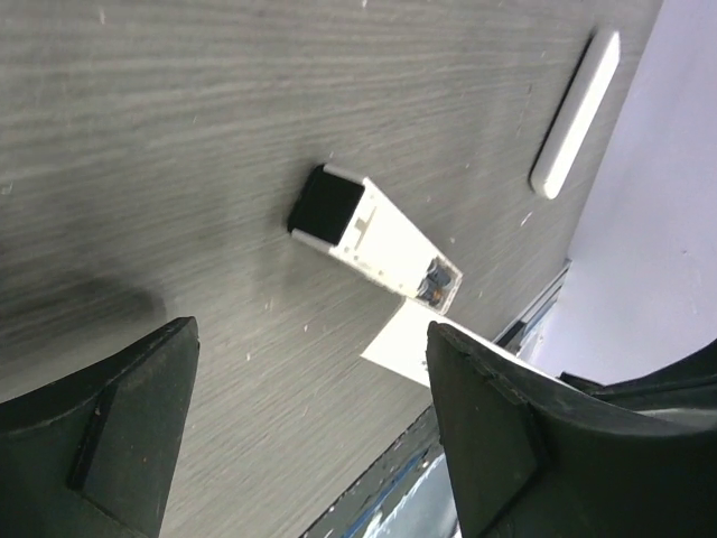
real distance point (399, 499) to the remote @ (371, 230) (cm) ... 37
camera depth of the remote @ (371, 230) (cm) ... 18
measured depth of point (380, 103) (cm) ... 20
point (290, 325) z-depth (cm) ... 21
point (685, 311) depth (cm) ... 70
point (95, 104) → point (290, 325) length (cm) ... 12
farther from camera (point (399, 499) vs point (477, 512)) ... point (399, 499)
distance camera to point (95, 104) (cm) ... 11
